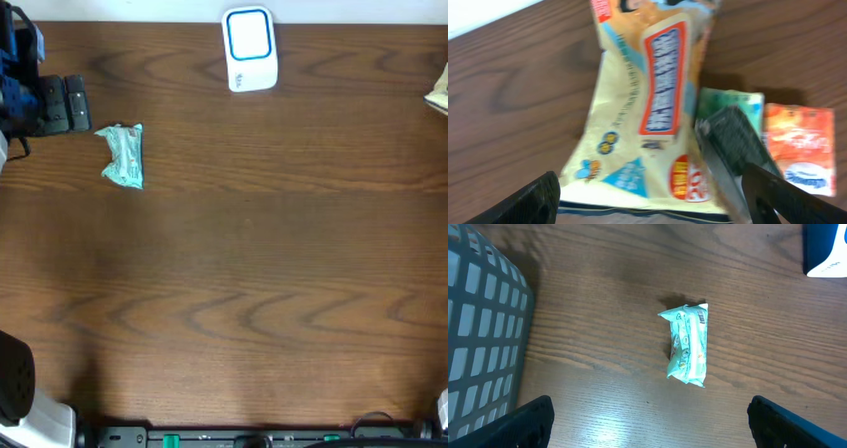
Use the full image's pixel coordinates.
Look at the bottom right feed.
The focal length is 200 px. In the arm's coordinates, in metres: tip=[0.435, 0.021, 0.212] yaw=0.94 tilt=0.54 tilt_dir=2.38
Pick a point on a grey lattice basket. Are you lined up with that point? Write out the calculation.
Grey lattice basket: pixel (479, 348)
Going straight down, the gripper lands at: (637, 369)
Gap right in the picture ~ -0.147 m
Gap up in the picture ~ 0.029 m
Picture right, in the arm's axes = (cos(yaw), sin(yaw)) = (cos(0.94), sin(0.94)) = (0.590, 0.808)
Picture up, in the arm's axes = (-sin(yaw), cos(yaw)) = (-0.808, 0.590)
Move = gap right * picture right + gap up * picture up = -0.147 * (0.590, 0.808) + 0.029 * (-0.808, 0.590) = (-0.110, -0.102) m
New position = tip + move = (0.435, 0.021) + (-0.110, -0.102) = (0.325, -0.081) m
Length of the move = sqrt((-0.110)**2 + (-0.102)**2) = 0.150 m
Lined up (within 0.02 m)? 0.150 >= 0.02, so no
